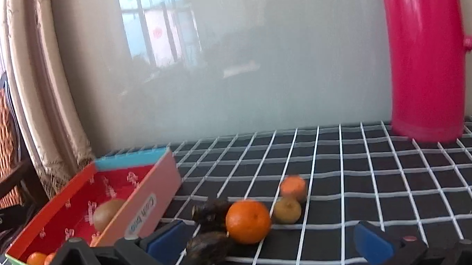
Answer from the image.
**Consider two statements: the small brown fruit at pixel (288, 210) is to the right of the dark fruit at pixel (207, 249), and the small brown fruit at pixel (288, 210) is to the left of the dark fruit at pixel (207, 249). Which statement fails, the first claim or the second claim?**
the second claim

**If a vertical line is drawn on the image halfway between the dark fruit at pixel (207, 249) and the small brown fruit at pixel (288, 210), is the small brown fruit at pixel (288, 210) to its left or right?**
right

